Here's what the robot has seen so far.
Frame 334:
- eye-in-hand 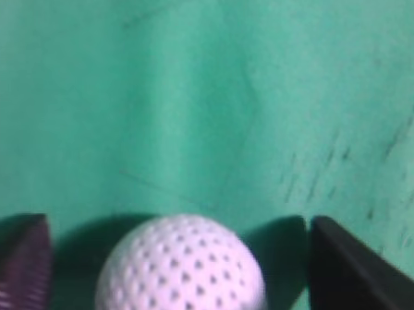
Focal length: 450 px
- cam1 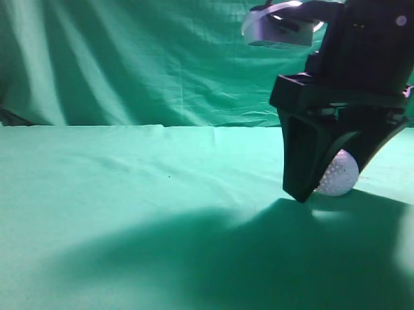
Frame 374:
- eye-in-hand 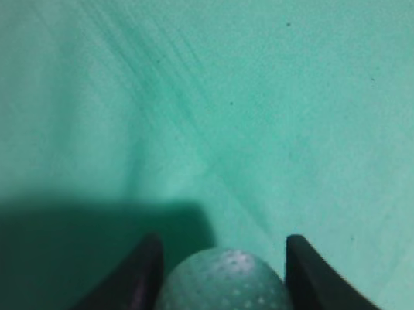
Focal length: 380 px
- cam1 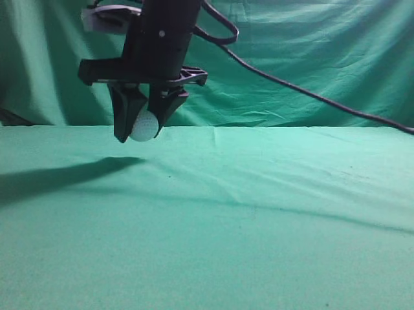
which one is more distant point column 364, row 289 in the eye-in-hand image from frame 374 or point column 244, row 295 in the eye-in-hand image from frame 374 point column 364, row 289 in the eye-in-hand image from frame 374
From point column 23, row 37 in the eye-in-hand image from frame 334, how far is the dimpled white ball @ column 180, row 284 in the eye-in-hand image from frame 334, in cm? 8.2
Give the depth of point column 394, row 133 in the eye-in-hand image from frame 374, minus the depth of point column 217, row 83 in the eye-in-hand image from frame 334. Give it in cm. 3.5
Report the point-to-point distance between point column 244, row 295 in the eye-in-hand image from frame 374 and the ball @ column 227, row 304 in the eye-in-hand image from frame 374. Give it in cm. 0.5
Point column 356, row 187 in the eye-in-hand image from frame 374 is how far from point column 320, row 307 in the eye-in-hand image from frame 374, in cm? 9.7
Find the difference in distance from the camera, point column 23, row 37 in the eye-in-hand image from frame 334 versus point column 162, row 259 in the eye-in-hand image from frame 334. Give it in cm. 2.5
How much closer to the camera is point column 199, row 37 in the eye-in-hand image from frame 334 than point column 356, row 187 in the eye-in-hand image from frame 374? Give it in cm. 3.5
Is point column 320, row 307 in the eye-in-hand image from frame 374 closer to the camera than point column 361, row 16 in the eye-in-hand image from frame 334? Yes.
